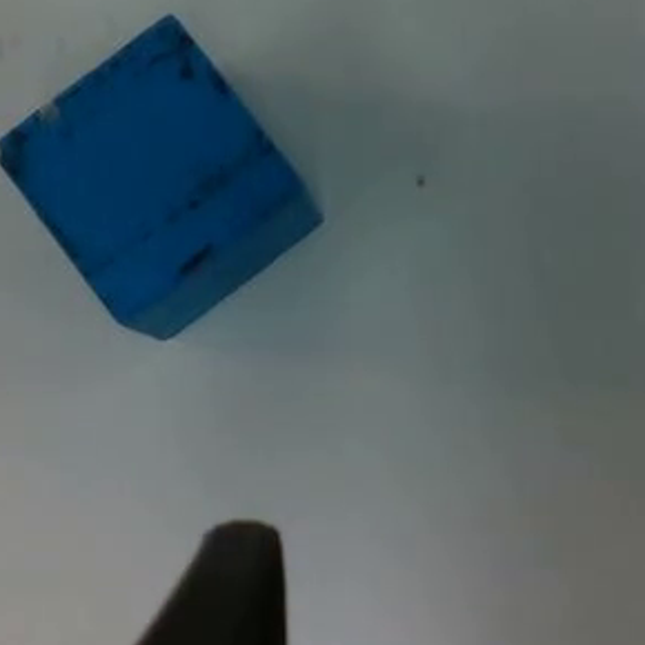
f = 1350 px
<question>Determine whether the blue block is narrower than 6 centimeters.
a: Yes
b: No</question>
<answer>a</answer>
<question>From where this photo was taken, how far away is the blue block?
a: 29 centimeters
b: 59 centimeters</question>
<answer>a</answer>
